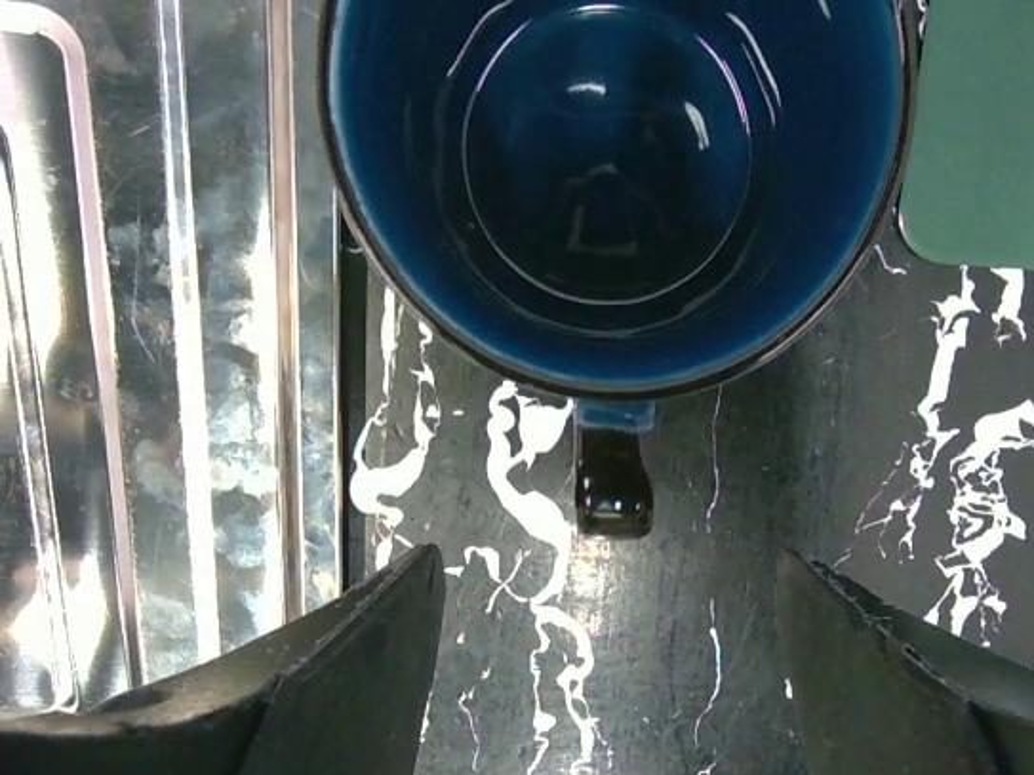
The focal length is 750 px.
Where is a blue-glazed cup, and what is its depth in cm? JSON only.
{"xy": [619, 195], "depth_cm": 19.1}
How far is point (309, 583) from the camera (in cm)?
21.8
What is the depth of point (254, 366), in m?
0.201
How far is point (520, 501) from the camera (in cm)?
21.7
